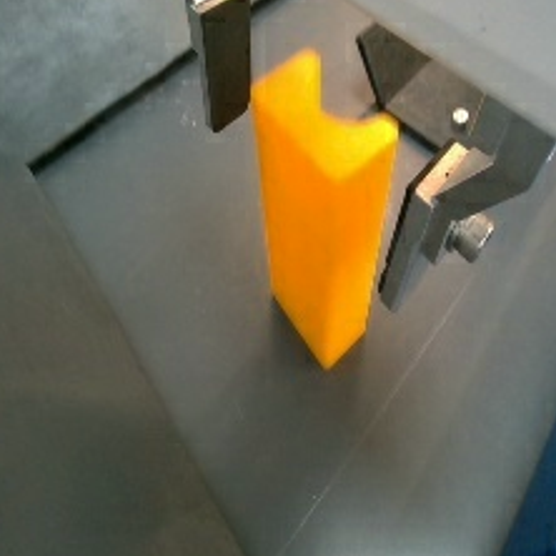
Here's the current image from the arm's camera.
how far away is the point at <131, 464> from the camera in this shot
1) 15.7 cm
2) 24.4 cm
1) 15.7 cm
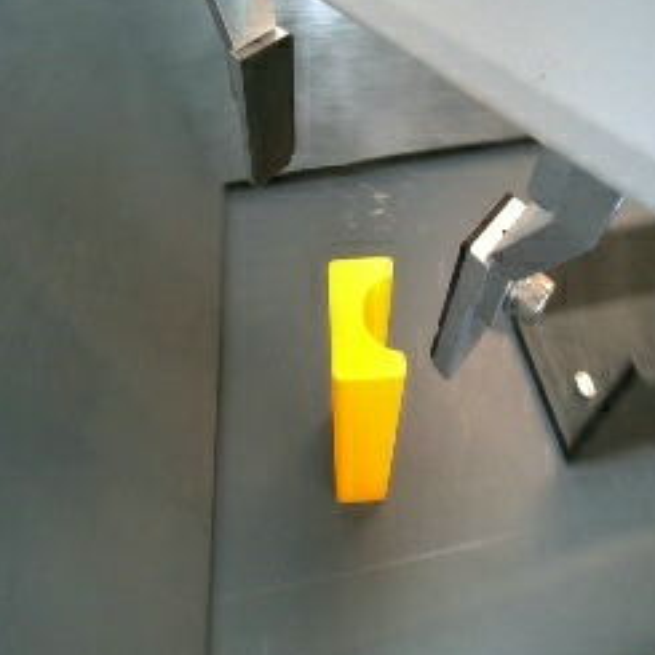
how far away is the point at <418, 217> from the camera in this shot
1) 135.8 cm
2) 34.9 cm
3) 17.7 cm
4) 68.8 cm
2) 34.9 cm
